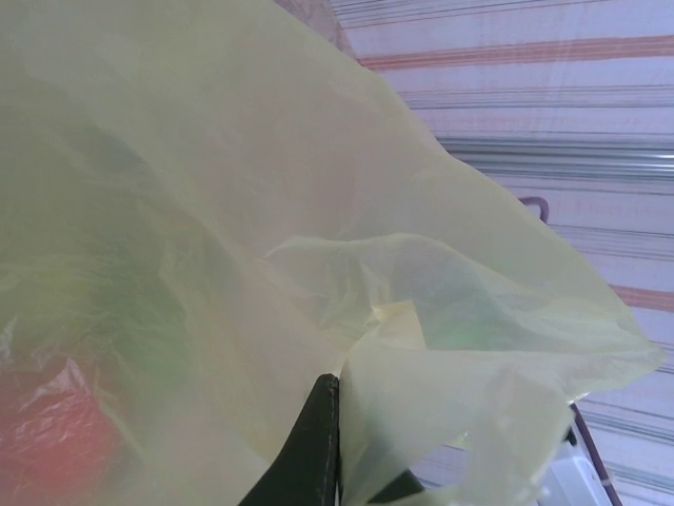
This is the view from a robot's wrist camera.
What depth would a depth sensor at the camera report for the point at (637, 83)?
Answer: about 22.6 inches
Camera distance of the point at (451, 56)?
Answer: about 23.2 inches
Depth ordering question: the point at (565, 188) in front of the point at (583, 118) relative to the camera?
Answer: no
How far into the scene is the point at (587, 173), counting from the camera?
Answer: about 30.6 inches
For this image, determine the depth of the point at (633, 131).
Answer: about 27.1 inches
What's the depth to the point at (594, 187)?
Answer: about 30.4 inches
